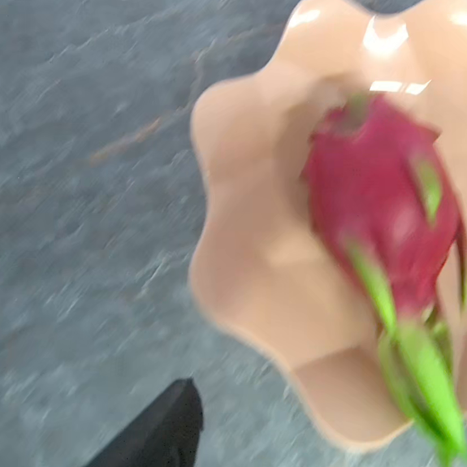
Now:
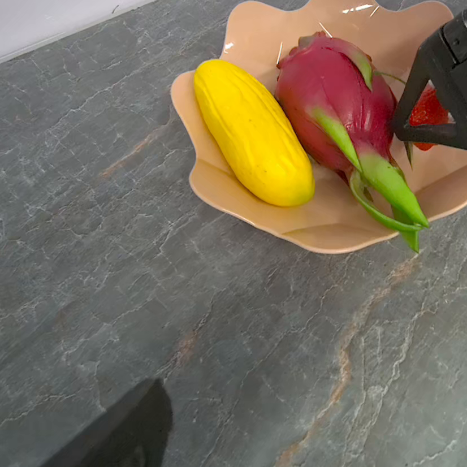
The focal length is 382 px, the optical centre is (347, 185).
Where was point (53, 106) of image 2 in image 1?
[46, 34]
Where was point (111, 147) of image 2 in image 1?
[108, 121]
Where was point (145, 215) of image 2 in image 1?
[133, 234]
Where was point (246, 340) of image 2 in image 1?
[221, 440]
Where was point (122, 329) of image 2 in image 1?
[81, 379]
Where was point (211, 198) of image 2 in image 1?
[214, 307]
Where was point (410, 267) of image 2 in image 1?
hidden
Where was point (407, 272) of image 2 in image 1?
hidden
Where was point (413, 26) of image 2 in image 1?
out of view
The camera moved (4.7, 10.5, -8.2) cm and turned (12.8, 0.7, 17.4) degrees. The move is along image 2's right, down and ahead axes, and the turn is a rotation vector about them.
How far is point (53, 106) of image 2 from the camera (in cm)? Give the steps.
Same point in image 1: (46, 34)
Lens distortion: small, but non-square pixels can throw off triangulation
Depth: about 37.9 cm
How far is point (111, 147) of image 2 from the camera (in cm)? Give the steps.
Same point in image 1: (108, 121)
Lens distortion: small
Corrected for the turn = (108, 121) rotated by (-12.8, -0.7, -17.4) degrees = (104, 282)
Disparity in y = 282 - 147 = 135 px
Pixels from centre = 282 - 185 = 97 px
Depth = (focal length * move down - pixels from centre * move ahead) / disparity = (382 * 10.5 - 97 * (-8.2)) / 135 = (4011 - (-795.4)) / 135 = 4806.4 / 135 = 35.6 cm
